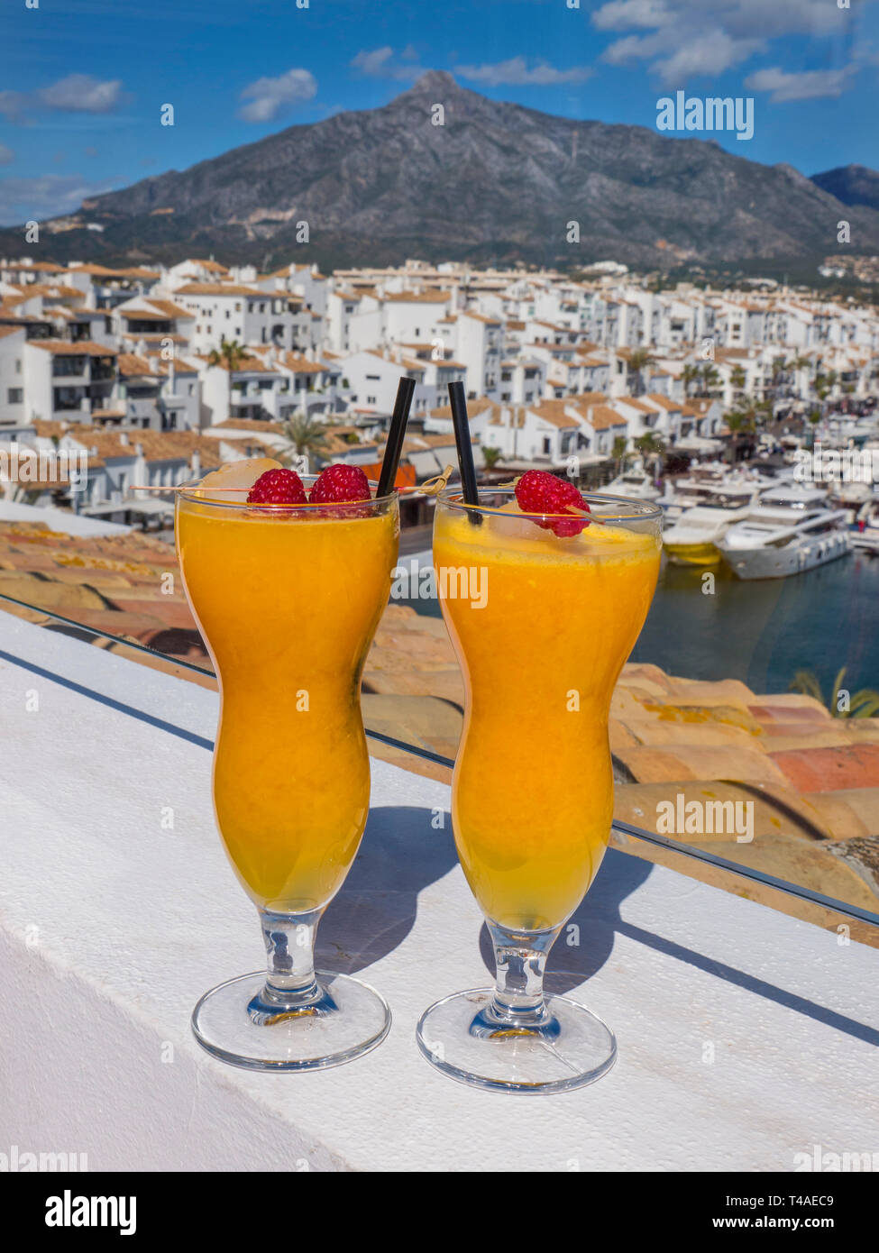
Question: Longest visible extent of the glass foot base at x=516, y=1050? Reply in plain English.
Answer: The span of the glass foot base at x=516, y=1050 along its longest direction is 74 millimetres.

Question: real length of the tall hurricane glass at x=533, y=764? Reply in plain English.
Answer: The true length of the tall hurricane glass at x=533, y=764, not its pixel size, is 206 millimetres.

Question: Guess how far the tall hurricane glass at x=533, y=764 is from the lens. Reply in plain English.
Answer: The distance between the lens and the tall hurricane glass at x=533, y=764 is 645 millimetres.

